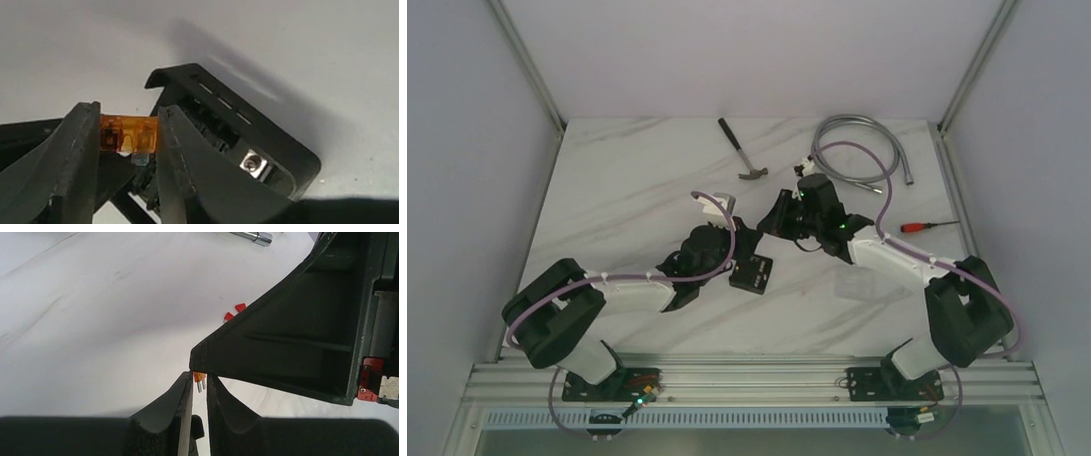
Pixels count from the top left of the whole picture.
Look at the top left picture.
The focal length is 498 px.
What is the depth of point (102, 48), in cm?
31.7
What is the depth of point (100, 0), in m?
0.314
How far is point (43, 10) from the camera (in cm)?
34.9
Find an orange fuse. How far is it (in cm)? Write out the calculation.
Position in the image: (124, 131)
Endpoints: (127, 156), (129, 116)
Span in the image = sqrt((129 - 127)**2 + (156 - 116)**2) = 40 px
Real span ~ 1.1 cm
Distance from the camera = focal length * real span / span in the image = 498 * 1.1 / 40 = 13.7 cm
